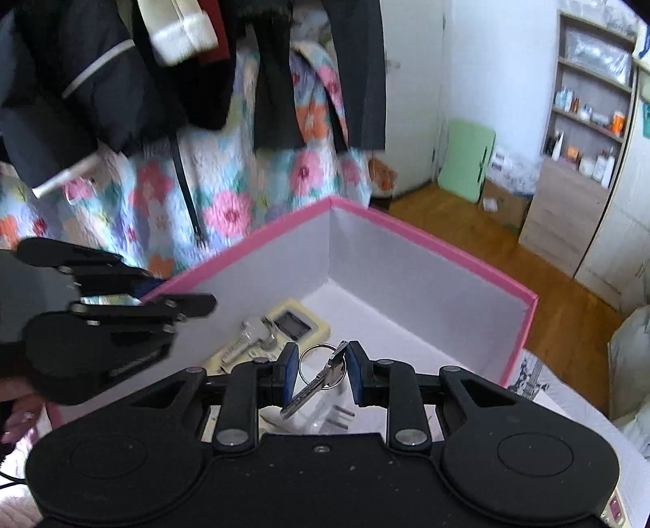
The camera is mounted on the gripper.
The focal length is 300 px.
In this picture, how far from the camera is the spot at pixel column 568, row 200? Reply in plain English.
The spot at pixel column 568, row 200 has a depth from the camera of 1.269 m.

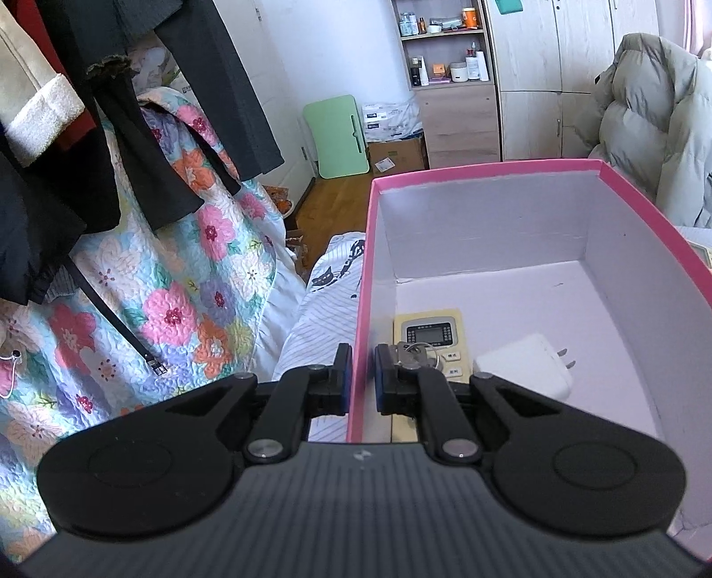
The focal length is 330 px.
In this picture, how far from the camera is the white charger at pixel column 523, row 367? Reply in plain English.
The white charger at pixel column 523, row 367 has a depth from the camera of 0.194 m.

